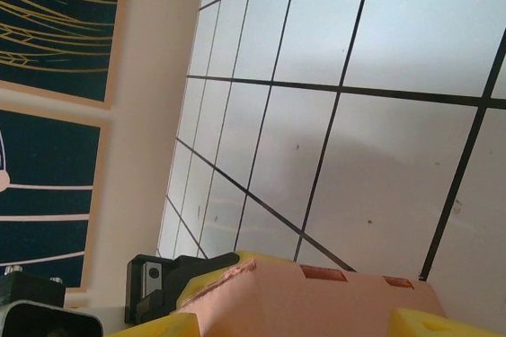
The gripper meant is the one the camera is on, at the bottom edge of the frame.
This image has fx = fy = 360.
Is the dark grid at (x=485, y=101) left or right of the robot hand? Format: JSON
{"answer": "right"}

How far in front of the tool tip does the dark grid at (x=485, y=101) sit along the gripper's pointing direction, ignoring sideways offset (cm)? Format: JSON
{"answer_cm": 7.9}

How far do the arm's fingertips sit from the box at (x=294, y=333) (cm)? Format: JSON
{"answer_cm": 0.6}

